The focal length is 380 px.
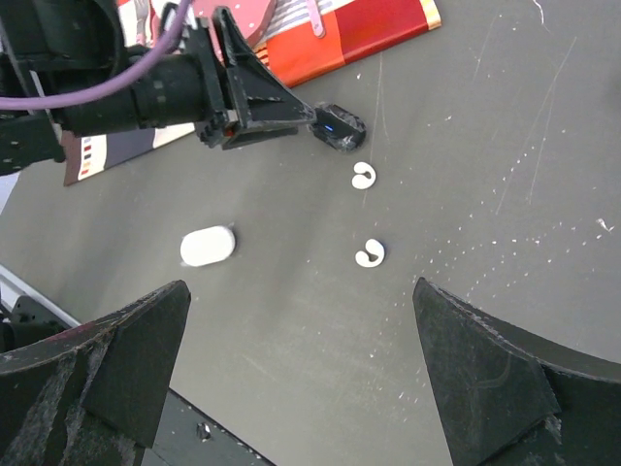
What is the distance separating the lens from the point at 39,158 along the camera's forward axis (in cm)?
26.6

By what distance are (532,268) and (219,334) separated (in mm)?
313

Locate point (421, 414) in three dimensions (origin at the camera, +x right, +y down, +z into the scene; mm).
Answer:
(96, 153, 325)

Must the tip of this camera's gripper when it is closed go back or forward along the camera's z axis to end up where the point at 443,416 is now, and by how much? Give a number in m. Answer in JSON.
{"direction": "back", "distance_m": 0.032}

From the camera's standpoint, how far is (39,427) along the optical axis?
6.6 cm

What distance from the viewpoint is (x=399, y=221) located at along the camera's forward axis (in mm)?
368

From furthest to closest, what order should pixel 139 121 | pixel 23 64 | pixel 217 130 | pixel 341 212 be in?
pixel 341 212 > pixel 217 130 > pixel 139 121 > pixel 23 64

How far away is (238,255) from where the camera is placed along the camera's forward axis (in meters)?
0.429

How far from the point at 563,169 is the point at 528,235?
6.5 centimetres

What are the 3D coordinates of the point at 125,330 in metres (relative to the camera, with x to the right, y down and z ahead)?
(-0.047, 0.024, 0.097)

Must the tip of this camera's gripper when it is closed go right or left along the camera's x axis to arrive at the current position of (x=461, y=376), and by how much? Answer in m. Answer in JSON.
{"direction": "right", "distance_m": 0.046}

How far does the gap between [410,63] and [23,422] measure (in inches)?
16.89

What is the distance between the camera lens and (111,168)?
54.2 cm

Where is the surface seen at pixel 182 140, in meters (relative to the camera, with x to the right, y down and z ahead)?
(-0.168, -0.127, 0.500)

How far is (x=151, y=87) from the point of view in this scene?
0.954 feet

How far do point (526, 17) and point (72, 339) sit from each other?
451 millimetres

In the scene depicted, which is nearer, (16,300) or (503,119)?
(503,119)

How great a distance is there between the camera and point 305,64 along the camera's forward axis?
1.448ft

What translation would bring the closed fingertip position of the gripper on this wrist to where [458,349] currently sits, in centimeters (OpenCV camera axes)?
(4.5, 1.2, -4.2)

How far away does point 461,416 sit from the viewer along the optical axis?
10.5 cm

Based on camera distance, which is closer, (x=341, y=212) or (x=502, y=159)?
(x=502, y=159)

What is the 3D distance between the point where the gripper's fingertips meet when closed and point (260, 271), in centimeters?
27.0

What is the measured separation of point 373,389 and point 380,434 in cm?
3.7

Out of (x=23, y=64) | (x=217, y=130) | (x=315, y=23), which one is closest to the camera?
(x=23, y=64)

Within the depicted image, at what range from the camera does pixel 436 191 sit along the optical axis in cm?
36.1

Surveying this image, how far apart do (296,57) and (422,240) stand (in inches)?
10.45

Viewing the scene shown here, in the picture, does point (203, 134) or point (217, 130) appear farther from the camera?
point (203, 134)
